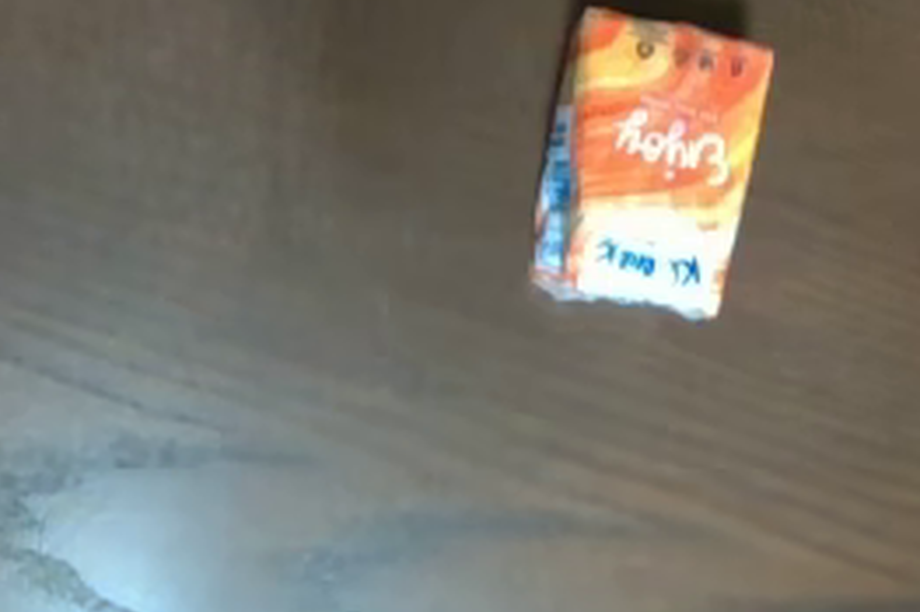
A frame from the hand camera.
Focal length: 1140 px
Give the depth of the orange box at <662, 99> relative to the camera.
29.7 cm.

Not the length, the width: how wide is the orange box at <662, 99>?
5.3 cm.

